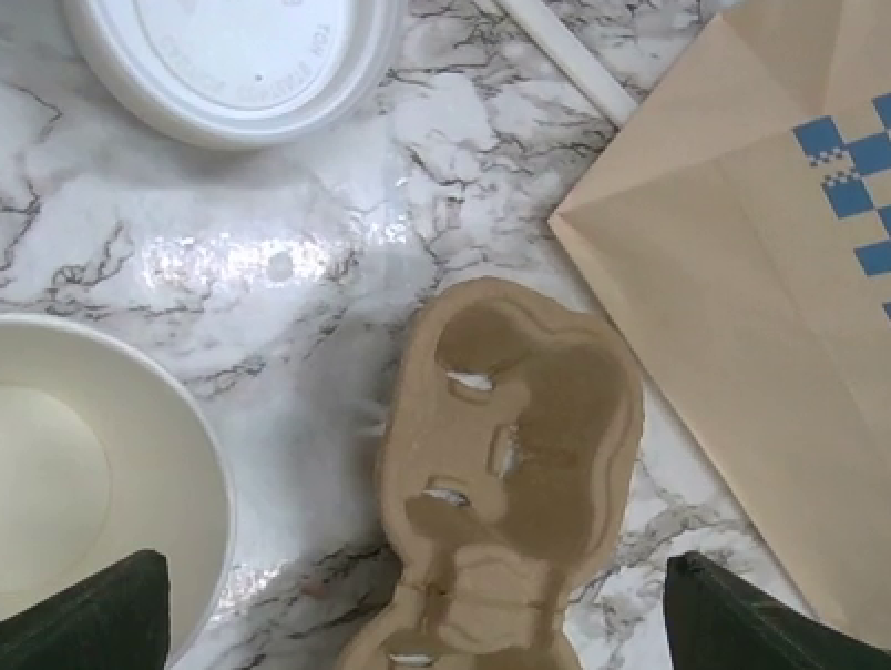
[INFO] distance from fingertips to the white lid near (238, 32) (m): 0.180
